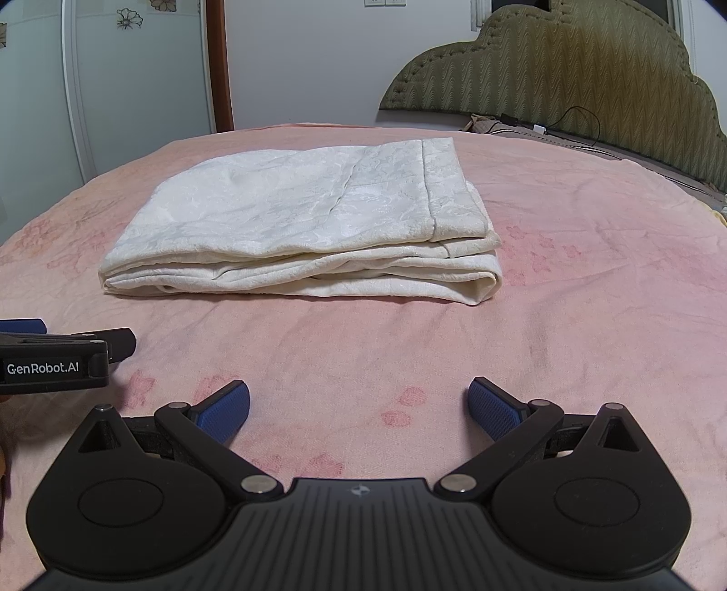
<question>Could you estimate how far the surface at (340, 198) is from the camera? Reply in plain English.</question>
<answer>The surface at (340, 198) has a depth from the camera of 25.0 cm.</answer>
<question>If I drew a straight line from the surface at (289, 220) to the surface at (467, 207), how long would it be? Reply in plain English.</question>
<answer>Between the surface at (289, 220) and the surface at (467, 207), the distance is 12.0 cm.</answer>
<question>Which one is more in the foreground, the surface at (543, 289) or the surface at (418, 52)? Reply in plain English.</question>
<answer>When the surface at (543, 289) and the surface at (418, 52) are compared by distance to the camera, the closer is the surface at (543, 289).</answer>
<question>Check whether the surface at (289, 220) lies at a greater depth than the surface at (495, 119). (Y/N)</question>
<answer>N.</answer>
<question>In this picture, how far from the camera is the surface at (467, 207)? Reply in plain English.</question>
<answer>The distance from the camera to the surface at (467, 207) is 20.9 cm.</answer>
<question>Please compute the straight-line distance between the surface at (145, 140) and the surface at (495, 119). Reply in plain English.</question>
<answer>As the crow flies, the surface at (145, 140) to the surface at (495, 119) is 136.8 cm.</answer>
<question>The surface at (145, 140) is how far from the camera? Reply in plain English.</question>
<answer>From the lens, the surface at (145, 140) is about 96.9 cm away.</answer>
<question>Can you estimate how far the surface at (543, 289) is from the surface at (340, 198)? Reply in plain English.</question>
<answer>The distance separating the surface at (340, 198) and the surface at (543, 289) is roughly 16.2 cm.</answer>
